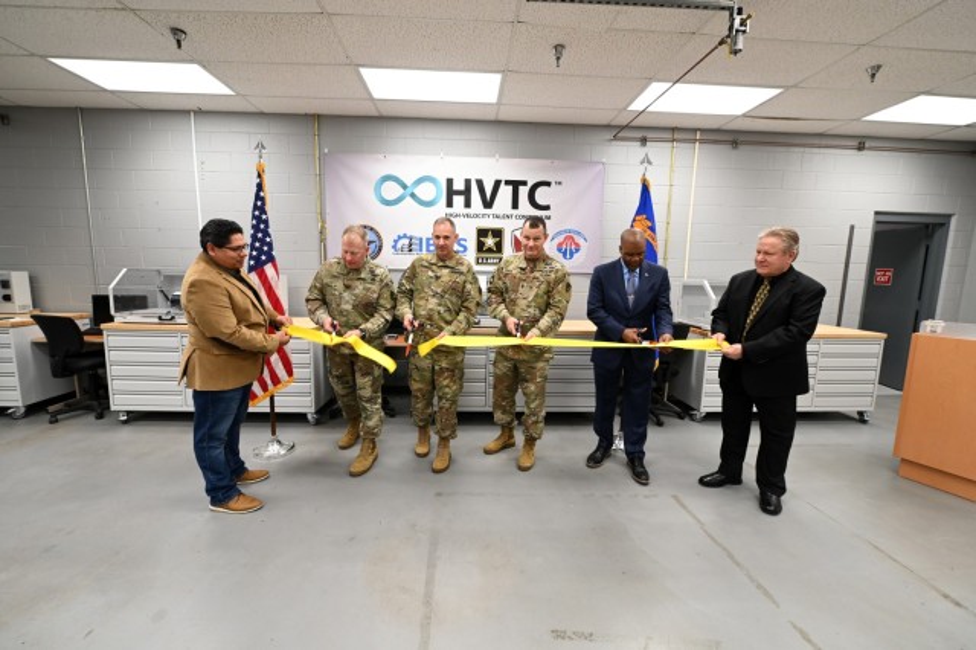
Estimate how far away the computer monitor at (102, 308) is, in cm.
389.5
